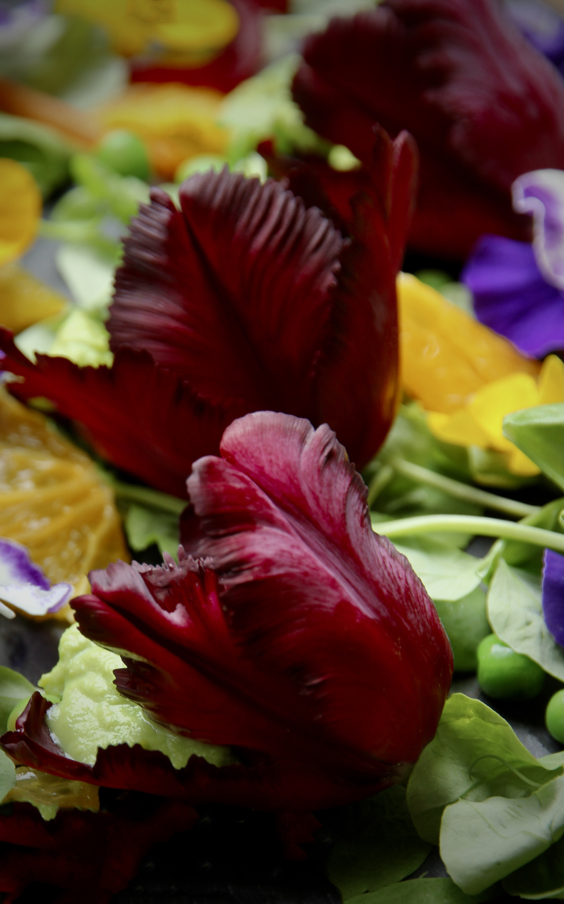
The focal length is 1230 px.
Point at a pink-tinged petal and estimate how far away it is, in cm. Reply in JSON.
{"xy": [319, 586], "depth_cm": 13.5}
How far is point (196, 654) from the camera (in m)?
0.138
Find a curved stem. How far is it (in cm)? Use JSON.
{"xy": [463, 491], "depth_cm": 17.9}
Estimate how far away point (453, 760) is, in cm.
14.7
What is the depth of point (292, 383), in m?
0.165
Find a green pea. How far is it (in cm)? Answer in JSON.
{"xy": [507, 670], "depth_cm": 15.9}
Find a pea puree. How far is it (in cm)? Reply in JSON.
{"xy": [106, 709], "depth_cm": 14.7}
